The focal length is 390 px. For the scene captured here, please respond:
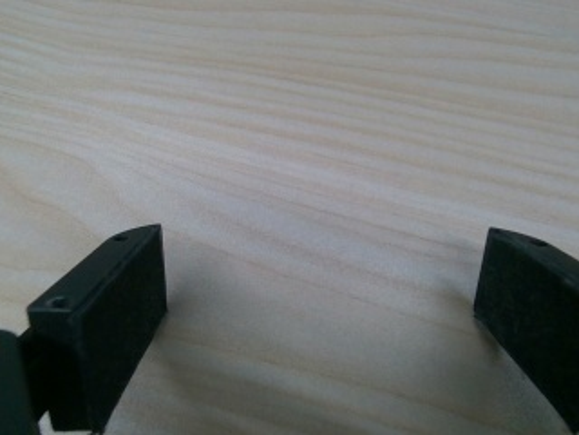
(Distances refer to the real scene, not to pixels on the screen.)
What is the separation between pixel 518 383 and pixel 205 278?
8.1 centimetres

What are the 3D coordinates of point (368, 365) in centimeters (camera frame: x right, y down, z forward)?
(1.9, 3.5, 9.5)

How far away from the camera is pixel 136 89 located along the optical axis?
0.138 m

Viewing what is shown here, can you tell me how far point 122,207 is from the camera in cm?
11.5

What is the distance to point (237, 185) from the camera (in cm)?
11.9

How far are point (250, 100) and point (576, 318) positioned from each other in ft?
0.360

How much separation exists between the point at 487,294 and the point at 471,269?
22mm

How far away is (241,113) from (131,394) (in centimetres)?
9.0

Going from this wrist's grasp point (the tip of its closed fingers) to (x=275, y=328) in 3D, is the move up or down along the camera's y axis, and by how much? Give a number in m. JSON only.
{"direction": "down", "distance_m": 0.021}

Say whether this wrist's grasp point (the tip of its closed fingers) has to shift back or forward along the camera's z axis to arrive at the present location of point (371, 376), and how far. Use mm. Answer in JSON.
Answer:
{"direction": "back", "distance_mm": 19}

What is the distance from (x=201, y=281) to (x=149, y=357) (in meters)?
0.022

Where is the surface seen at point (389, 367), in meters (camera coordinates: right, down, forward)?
(0.024, 0.036, 0.095)

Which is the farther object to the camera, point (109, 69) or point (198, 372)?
point (109, 69)

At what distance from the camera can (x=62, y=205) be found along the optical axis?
11.5 centimetres

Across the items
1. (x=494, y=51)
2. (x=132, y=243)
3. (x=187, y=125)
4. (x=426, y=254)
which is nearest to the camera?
(x=132, y=243)

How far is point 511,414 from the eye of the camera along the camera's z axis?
0.090m

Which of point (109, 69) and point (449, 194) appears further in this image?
point (109, 69)

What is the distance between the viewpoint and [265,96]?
0.450 ft

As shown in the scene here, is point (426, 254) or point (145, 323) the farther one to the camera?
point (426, 254)

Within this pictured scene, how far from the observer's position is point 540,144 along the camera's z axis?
0.129 metres

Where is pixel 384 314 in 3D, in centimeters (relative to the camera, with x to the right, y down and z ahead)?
(2.4, 2.5, 10.1)

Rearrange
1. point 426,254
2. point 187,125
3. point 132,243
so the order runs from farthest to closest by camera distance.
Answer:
point 187,125 > point 426,254 > point 132,243

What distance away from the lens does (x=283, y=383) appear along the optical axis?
9.2cm

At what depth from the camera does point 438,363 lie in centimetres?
9.5

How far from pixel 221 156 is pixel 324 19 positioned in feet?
0.258

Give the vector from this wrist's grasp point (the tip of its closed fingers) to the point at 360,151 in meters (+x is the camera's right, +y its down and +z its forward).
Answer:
(0.016, -0.028, 0.014)

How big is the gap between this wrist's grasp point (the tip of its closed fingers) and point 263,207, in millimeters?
17
